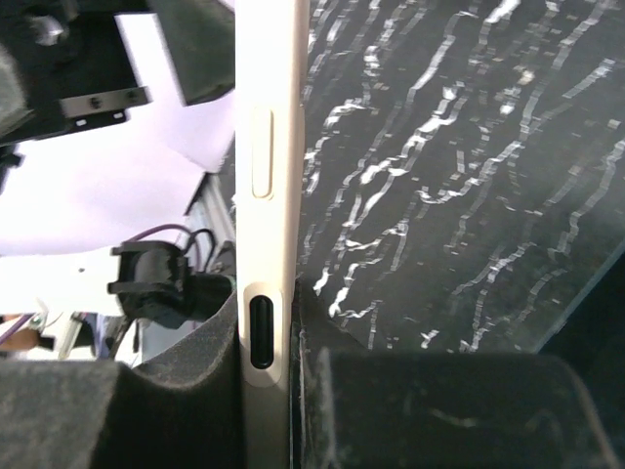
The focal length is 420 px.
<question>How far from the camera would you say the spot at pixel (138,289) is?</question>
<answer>Around 42.8 cm</answer>
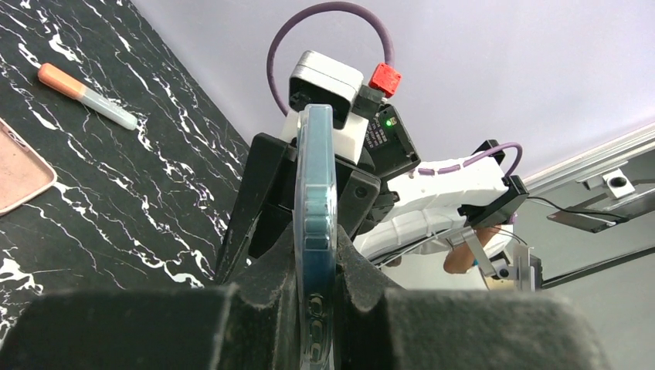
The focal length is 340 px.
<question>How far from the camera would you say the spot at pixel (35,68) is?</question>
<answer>Around 38.6 cm</answer>
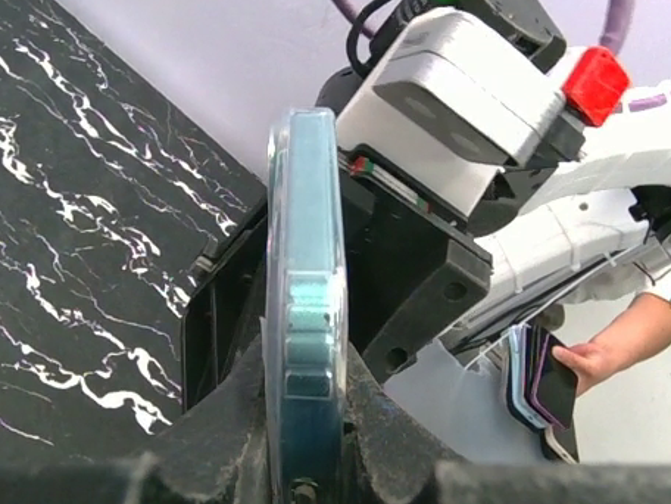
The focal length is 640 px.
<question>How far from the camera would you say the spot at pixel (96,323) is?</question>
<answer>Around 47.4 cm</answer>
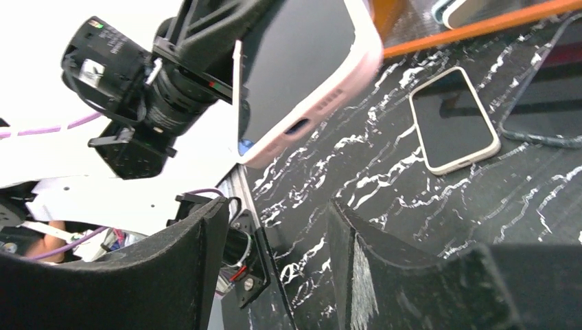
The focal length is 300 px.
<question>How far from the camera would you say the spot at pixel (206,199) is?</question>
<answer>Around 48.8 cm</answer>
